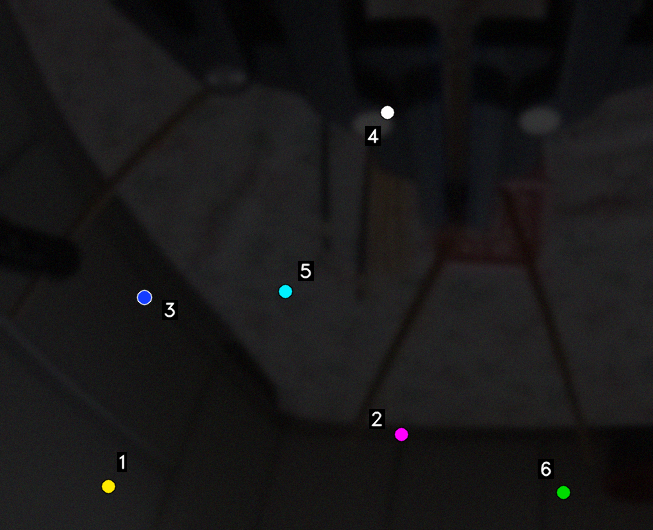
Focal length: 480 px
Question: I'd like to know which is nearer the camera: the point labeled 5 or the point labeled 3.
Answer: the point labeled 5

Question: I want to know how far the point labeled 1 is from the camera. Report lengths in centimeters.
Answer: approximately 84.4 centimeters

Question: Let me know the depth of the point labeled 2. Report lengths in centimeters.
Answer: approximately 127.1 centimeters

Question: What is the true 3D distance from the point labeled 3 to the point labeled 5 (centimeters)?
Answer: approximately 63.1 centimeters

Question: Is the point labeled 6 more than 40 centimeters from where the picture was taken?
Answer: yes

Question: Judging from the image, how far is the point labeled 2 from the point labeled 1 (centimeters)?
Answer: approximately 80.8 centimeters

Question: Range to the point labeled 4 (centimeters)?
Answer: approximately 8.1 centimeters

